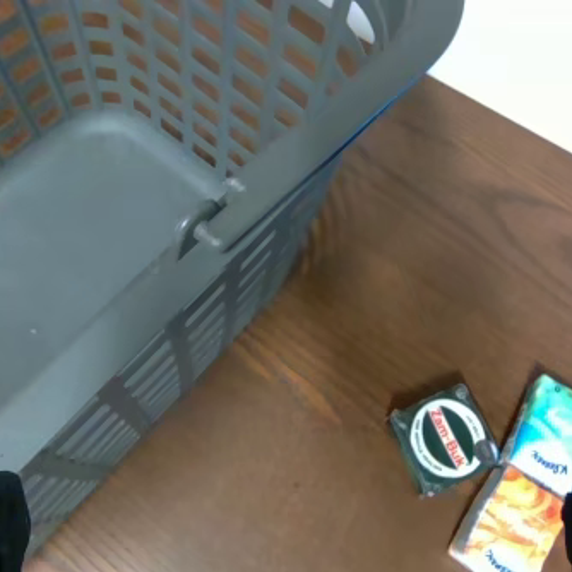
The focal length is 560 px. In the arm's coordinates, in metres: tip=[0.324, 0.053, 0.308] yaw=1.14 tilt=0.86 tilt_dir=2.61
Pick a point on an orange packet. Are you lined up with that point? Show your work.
Orange packet: pixel (511, 528)
Where the gripper would land if it went straight down: (238, 535)
Gap right in the image ≈ 0.183 m
Gap up in the image ≈ 0.005 m
Image right, in the arm's axes = (cos(yaw), sin(yaw)) = (cos(1.14), sin(1.14)) = (0.418, 0.909)
Image up, in the arm's axes = (-sin(yaw), cos(yaw)) = (-0.909, 0.418)
Move = gap right * image right + gap up * image up = 0.183 * (0.418, 0.909) + 0.005 * (-0.909, 0.418) = (0.072, 0.168) m
New position = tip + move = (0.324, 0.053) + (0.072, 0.168) = (0.396, 0.221) m
Distance to move = sqrt(0.072^2 + 0.168^2) = 0.183 m
Lined up (within 0.02 m)? 0.183 >= 0.02, so no
